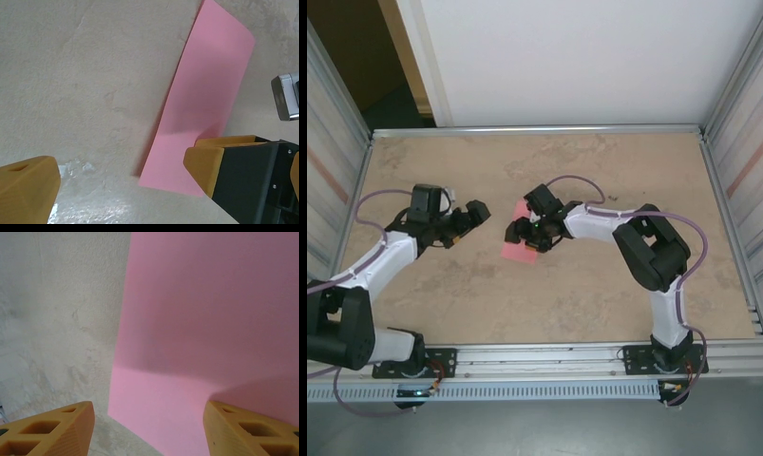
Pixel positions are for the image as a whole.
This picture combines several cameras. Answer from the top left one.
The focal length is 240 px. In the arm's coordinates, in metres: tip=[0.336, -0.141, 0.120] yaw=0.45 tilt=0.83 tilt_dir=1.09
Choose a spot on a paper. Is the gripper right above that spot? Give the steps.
Paper: pixel (212, 73)
Where the gripper would land: (78, 124)
Error right in the image ≈ 0.147 m
Error up in the image ≈ 0.039 m
Image right, in the arm's axes = (cos(yaw), sin(yaw)) = (cos(0.45), sin(0.45)) = (0.900, 0.435)
Image up, in the arm's axes = (-sin(yaw), cos(yaw)) = (-0.435, 0.900)
Move = error right × image right + error up × image up = 0.147 × (0.900, 0.435) + 0.039 × (-0.435, 0.900) = (0.115, 0.099) m
New position = tip + move = (0.336, -0.141) + (0.115, 0.099) = (0.451, -0.042) m
Length of the move = √(0.115² + 0.099²) = 0.152 m
Lined up (within 0.02 m)? 0.152 ≥ 0.02, so no
